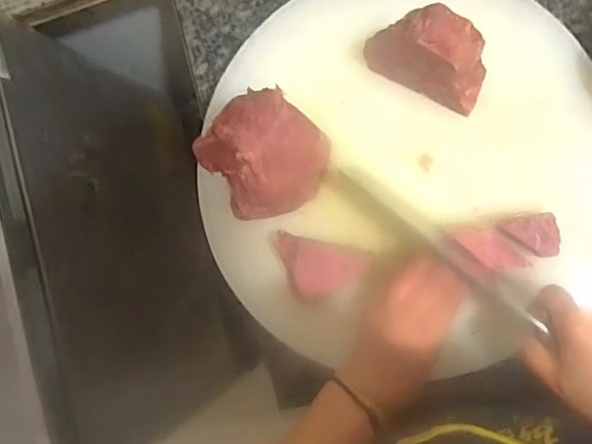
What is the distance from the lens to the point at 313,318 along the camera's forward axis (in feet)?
1.772

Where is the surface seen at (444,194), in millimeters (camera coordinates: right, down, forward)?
(132, -25, 521)

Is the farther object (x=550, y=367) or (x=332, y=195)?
(x=332, y=195)

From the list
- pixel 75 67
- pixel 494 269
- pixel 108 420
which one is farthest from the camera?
pixel 75 67

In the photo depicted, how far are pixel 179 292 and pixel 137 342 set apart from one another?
0.150m

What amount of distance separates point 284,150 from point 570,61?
0.262 m

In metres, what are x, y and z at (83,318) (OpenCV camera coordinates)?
(-0.256, 0.117, 0.724)

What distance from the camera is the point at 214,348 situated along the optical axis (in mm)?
1054

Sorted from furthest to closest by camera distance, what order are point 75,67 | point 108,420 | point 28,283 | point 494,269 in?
point 75,67 → point 108,420 → point 28,283 → point 494,269

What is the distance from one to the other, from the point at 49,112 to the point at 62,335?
28.3cm

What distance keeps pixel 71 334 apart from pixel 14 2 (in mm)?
415

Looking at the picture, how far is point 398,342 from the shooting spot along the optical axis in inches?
17.75

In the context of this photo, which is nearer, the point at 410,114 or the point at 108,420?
the point at 410,114

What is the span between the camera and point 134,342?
82.5 cm

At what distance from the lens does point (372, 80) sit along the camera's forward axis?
539 millimetres

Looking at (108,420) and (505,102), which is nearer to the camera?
(505,102)

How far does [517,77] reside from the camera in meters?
0.513

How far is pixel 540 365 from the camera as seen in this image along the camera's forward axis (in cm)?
40.8

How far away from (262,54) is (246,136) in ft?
0.373

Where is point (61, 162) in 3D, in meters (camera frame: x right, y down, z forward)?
(-0.294, -0.074, 0.751)

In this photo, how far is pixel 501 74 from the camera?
51.5 centimetres

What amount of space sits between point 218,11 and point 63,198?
0.965 feet

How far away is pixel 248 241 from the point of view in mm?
552
